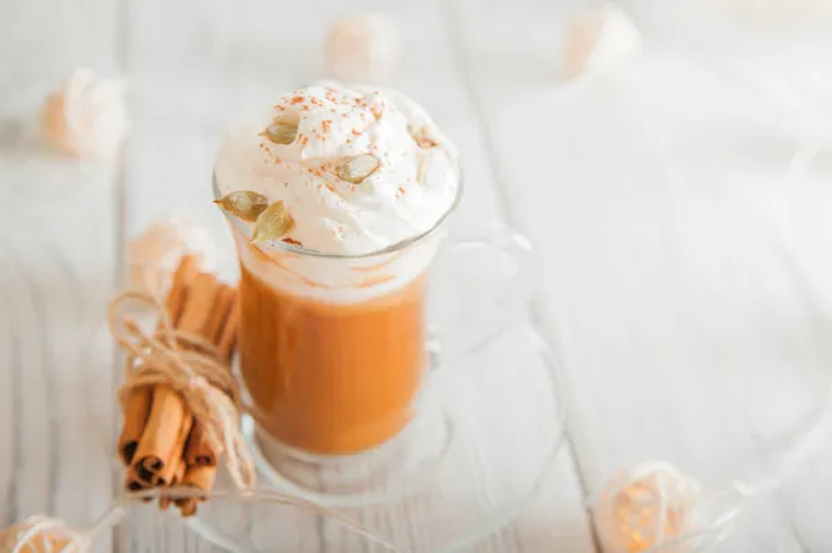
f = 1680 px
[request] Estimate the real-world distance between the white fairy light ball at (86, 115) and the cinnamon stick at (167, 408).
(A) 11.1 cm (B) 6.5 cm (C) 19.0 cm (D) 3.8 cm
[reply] C
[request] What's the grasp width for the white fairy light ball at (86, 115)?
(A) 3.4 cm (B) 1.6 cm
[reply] A
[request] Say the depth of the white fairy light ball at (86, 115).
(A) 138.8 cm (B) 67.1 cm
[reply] B
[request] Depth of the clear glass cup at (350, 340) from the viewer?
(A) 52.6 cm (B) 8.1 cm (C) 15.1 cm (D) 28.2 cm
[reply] A
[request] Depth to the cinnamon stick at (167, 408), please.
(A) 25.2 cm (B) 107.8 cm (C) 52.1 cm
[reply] C
